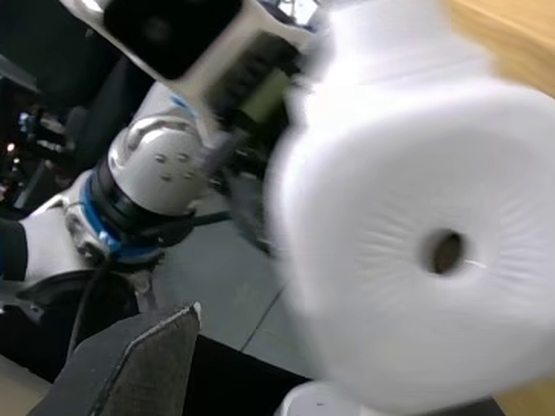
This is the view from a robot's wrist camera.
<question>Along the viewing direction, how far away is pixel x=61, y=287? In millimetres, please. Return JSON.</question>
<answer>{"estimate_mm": 376}</answer>
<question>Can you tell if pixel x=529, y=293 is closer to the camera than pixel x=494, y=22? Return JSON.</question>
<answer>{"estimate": true}</answer>
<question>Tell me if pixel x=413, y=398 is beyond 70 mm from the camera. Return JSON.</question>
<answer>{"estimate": true}</answer>
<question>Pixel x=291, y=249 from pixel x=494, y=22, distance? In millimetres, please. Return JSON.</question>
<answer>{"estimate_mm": 438}</answer>
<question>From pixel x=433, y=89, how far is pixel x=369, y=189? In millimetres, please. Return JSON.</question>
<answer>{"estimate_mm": 20}</answer>
